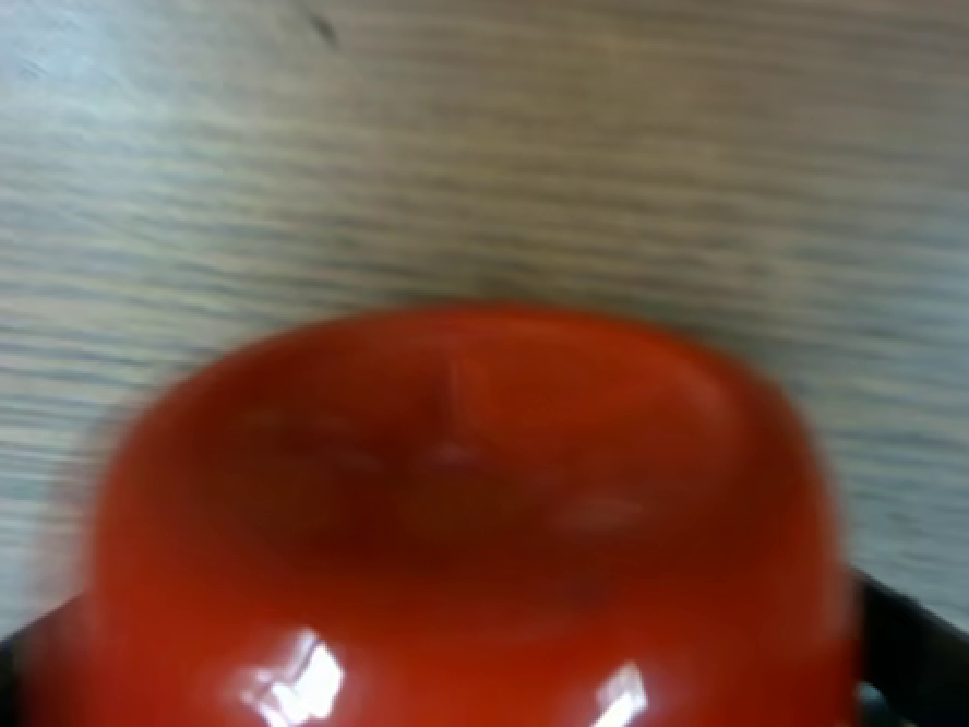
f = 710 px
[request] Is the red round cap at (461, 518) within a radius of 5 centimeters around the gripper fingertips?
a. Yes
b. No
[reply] a
